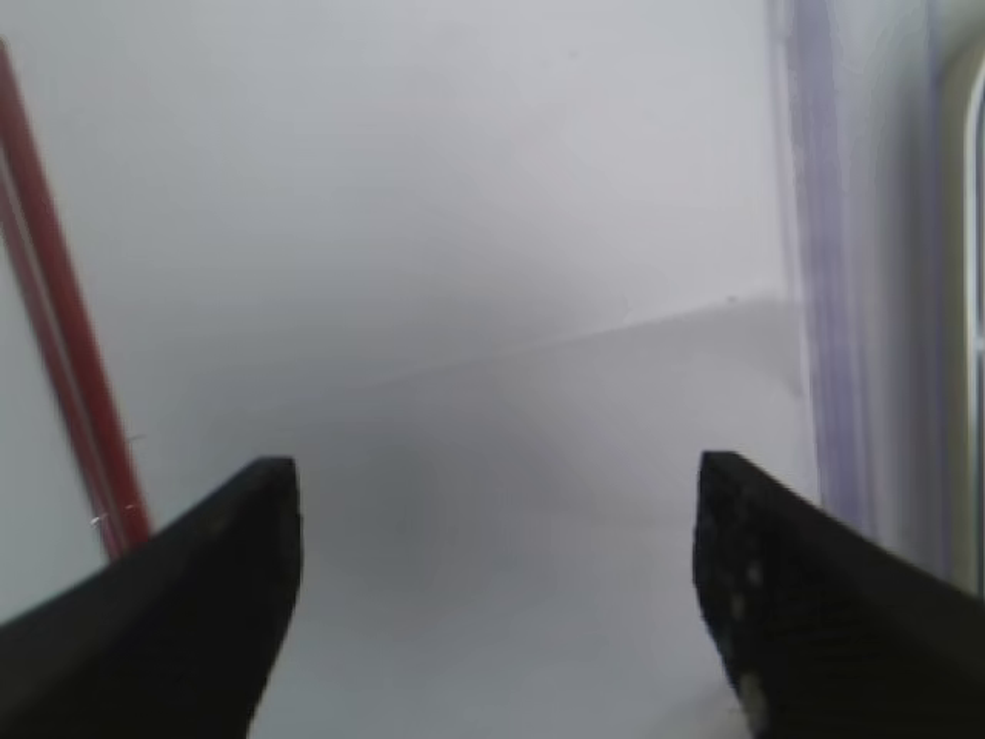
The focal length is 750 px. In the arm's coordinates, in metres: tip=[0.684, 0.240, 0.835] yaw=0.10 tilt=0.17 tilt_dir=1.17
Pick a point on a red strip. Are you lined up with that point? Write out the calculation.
Red strip: at (70, 353)
Going straight down, the gripper lands at: (476, 403)
Offset right in the image ≈ -0.087 m
Offset up in the image ≈ 0.014 m
Image right, in the arm's axes = (cos(yaw), sin(yaw)) = (cos(0.10), sin(0.10)) = (0.995, 0.100)
Image up, in the arm's axes = (-sin(yaw), cos(yaw)) = (-0.100, 0.995)
Move = offset right · image right + offset up · image up = -0.087 · (0.995, 0.100) + 0.014 · (-0.100, 0.995) = (-0.088, 0.005) m
New position = tip + move = (0.684, 0.240) + (-0.088, 0.005) = (0.596, 0.245) m
Length of the move = √((-0.088)² + 0.005²) = 0.088 m
Lined up (within 0.02 m)? 0.088 ≥ 0.02, so no
